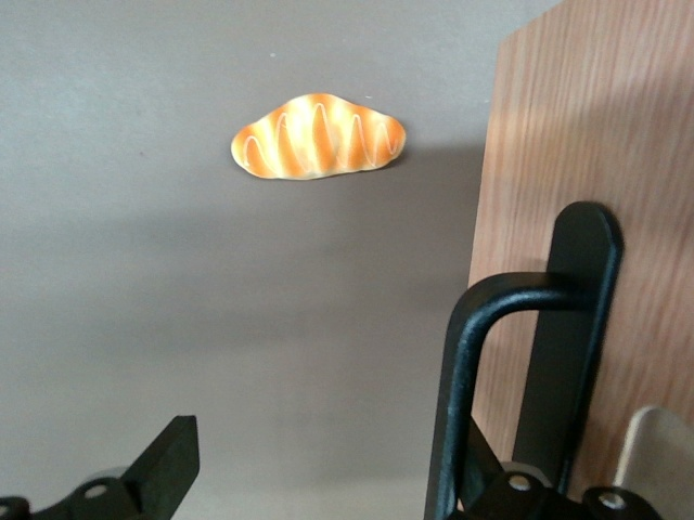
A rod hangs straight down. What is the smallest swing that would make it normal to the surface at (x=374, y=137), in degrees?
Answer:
Roughly 12 deg
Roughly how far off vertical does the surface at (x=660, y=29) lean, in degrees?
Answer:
Roughly 9 deg
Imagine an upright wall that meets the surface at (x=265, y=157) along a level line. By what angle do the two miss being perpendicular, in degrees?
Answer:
Roughly 13 deg
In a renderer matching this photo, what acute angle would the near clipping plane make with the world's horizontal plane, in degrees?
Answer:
Roughly 16 deg
